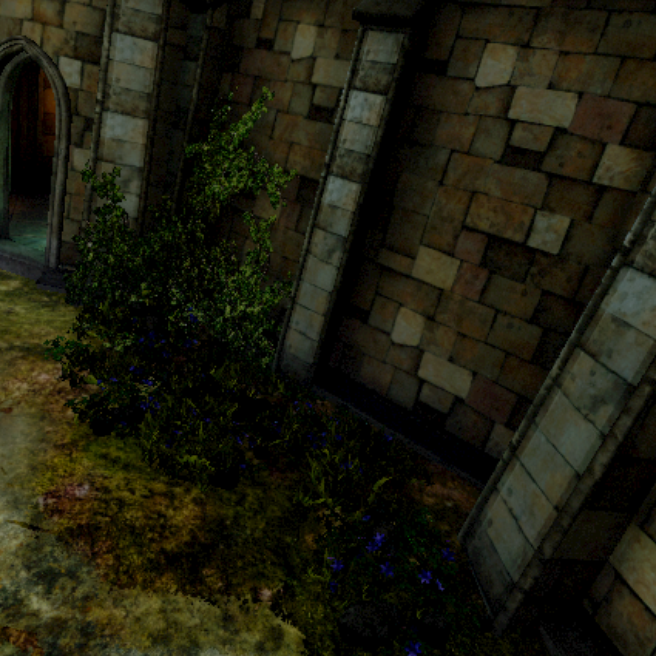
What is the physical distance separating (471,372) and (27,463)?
5.09 meters

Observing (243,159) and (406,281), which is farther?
(243,159)

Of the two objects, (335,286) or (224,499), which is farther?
(335,286)

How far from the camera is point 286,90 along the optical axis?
7511 millimetres

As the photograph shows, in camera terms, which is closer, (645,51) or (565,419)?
(565,419)

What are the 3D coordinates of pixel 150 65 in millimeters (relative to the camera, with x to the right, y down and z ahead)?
(-2802, -4158, 7390)

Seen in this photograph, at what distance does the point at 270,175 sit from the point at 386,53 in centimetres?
265

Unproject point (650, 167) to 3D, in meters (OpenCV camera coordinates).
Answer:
(3.36, -1.69, 5.09)

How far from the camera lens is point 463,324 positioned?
643 centimetres

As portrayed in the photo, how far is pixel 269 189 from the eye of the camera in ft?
25.3

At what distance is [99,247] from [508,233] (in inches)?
247

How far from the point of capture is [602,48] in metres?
5.17

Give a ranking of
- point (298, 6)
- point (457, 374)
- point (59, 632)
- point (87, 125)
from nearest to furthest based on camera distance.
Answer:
point (59, 632) < point (457, 374) < point (298, 6) < point (87, 125)

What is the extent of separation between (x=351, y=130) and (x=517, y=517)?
486 cm

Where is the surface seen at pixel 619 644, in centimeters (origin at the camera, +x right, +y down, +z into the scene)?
(239, 257, 436)

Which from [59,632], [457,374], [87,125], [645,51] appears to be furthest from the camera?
[87,125]

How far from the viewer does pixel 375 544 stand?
15.6 ft

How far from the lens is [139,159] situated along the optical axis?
7785 mm

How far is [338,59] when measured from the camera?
273 inches

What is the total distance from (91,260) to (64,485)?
427 centimetres

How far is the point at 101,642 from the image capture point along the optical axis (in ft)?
12.0

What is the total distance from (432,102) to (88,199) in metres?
5.56

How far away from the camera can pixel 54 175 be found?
8.30 meters
